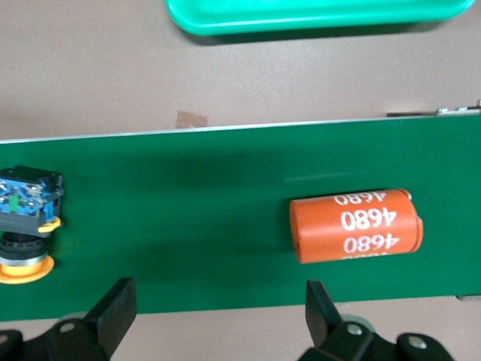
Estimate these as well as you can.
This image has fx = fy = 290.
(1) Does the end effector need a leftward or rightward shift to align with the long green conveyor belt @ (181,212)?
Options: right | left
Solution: left
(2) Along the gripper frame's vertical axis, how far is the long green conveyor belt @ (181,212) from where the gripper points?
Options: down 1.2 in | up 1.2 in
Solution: up 1.2 in
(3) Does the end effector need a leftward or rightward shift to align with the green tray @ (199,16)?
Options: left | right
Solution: left
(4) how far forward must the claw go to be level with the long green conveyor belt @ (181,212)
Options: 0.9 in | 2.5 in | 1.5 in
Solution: 2.5 in
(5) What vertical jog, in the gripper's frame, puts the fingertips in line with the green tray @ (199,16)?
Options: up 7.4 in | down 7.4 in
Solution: up 7.4 in
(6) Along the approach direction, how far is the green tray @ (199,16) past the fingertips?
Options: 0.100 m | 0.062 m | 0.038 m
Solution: 0.100 m
